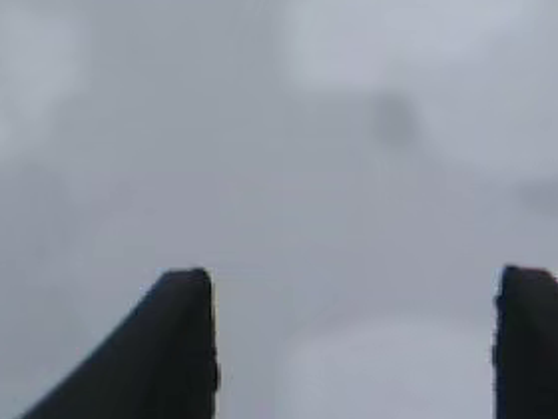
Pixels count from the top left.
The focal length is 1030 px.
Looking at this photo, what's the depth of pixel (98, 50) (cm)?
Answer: It's 23.8cm away.
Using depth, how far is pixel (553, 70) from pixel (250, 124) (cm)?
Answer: About 7.2cm.
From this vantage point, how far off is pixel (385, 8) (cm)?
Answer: Roughly 23.4cm from the viewpoint.
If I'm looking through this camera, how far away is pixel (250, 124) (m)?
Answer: Its depth is about 0.240m.
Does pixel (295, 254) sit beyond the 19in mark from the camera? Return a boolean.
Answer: false
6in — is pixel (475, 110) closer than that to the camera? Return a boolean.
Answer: false
